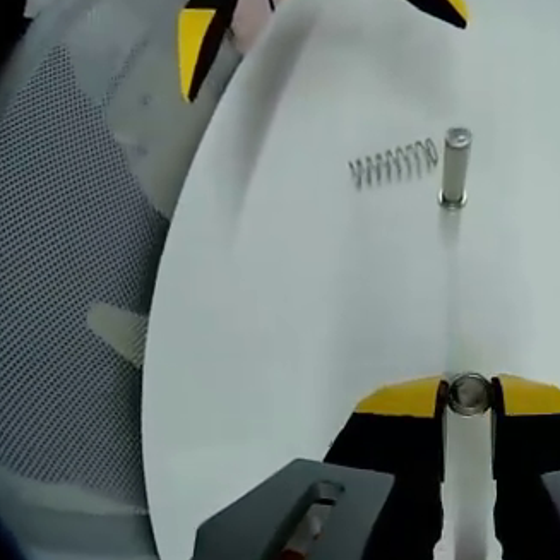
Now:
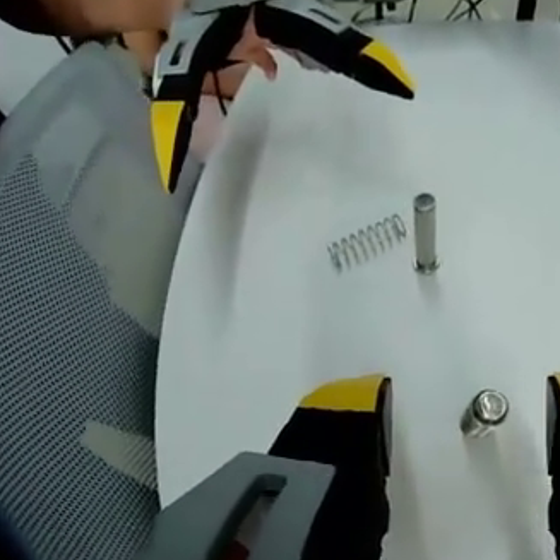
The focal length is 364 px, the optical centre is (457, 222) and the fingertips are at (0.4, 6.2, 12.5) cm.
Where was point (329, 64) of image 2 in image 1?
out of view
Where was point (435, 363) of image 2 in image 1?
[437, 310]
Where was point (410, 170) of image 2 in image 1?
[453, 94]
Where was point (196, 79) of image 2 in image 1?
out of view
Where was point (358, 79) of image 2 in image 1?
out of view
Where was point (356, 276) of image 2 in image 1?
[376, 197]
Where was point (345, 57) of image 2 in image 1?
out of view
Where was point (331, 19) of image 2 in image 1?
out of view
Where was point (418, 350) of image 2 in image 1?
[423, 291]
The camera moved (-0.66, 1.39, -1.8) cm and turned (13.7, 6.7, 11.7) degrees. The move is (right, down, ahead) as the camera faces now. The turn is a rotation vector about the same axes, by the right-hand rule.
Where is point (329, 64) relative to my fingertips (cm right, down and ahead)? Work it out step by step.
Match in image 1: out of view, so can't triangulate
Depth by eye ≈ 21.7 cm
Right of the camera ≈ -8.6 cm
Down from the camera ≈ -10.6 cm
Offset = (right, down, depth) - fingertips = (-8.6, -10.6, 21.7) - (0.4, 6.2, 12.5) = (-9.0, -16.8, 9.2) cm
Would the fingertips close on that exact spot? no
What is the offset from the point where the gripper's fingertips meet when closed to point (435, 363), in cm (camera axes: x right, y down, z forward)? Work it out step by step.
Match in image 1: (437, 310)
Lens distortion: too large to triangulate
Depth by eye ≈ 18.8 cm
Right of the camera ≈ -1.2 cm
Down from the camera ≈ 7.8 cm
Offset = (right, down, depth) - fingertips = (-1.2, 7.8, 18.8) - (0.4, 6.2, 12.5) = (-1.6, 1.6, 6.3) cm
Would the fingertips close on that exact spot? no
